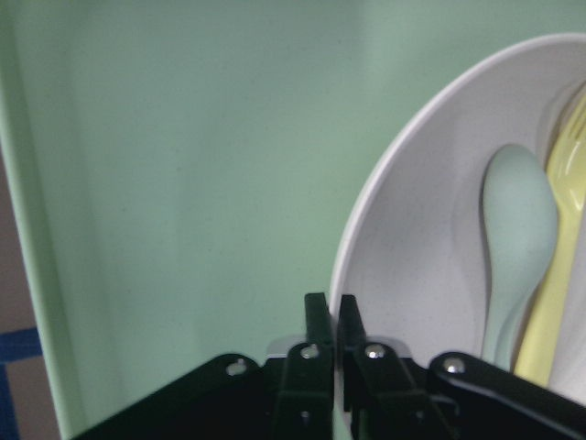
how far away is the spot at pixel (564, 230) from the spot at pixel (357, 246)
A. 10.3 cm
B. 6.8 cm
A. 10.3 cm
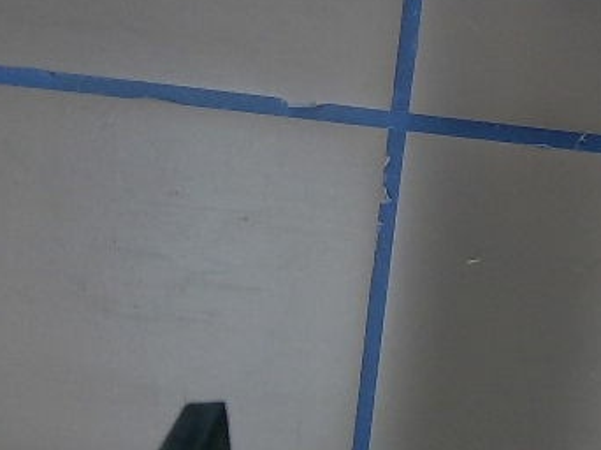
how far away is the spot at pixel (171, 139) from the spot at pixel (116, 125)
3.0 cm
